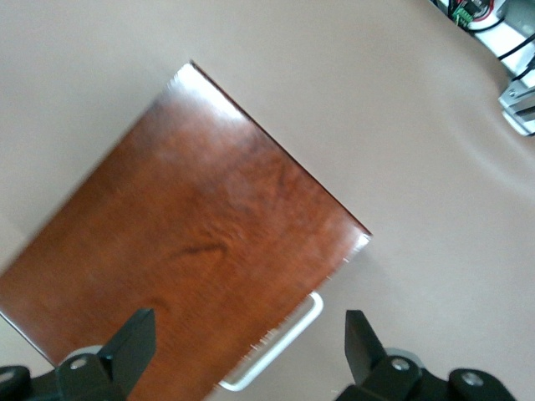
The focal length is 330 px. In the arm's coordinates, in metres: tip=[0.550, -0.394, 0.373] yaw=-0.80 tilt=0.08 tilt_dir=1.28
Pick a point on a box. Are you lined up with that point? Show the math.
Box: pixel (192, 241)
Going straight down, the gripper lands at: (266, 261)
Error right in the image ≈ -0.077 m
Error up in the image ≈ 0.020 m
Image right, in the arm's axes = (cos(yaw), sin(yaw)) = (cos(-0.80), sin(-0.80)) = (0.697, -0.717)
Image up, in the arm's axes = (-sin(yaw), cos(yaw)) = (0.717, 0.697)
Move = error right · image right + error up · image up = -0.077 · (0.697, -0.717) + 0.020 · (0.717, 0.697) = (-0.039, 0.069) m
Goal = tip + move = (0.550, -0.394) + (-0.039, 0.069) = (0.511, -0.325) m
Length of the move = √((-0.039)² + 0.069²) = 0.079 m
Lined up (within 0.02 m)? 0.079 ≥ 0.02, so no
